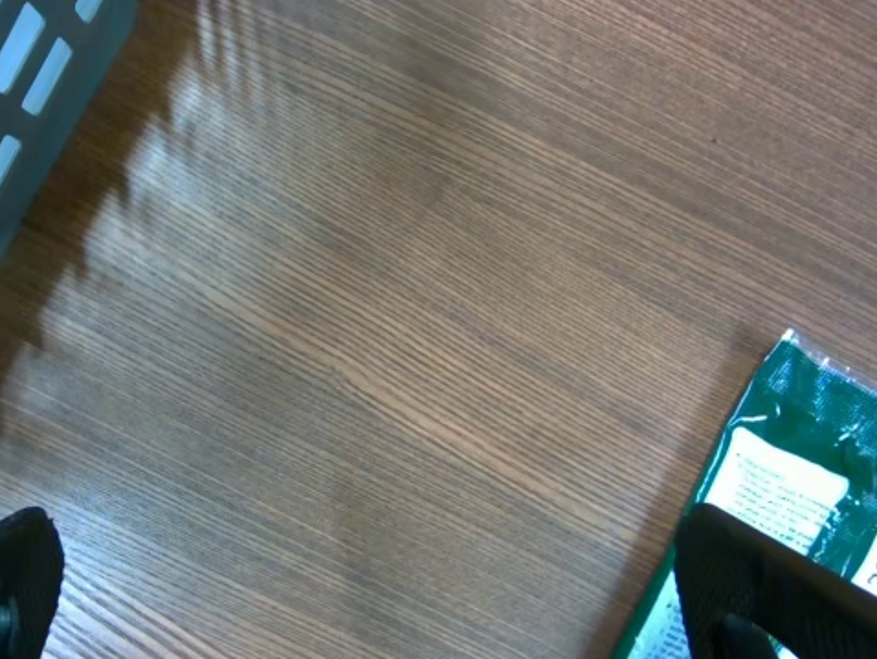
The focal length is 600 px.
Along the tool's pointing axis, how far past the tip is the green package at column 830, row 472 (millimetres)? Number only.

130

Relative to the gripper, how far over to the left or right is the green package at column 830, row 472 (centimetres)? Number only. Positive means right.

+19.7

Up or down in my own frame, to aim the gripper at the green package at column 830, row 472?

down

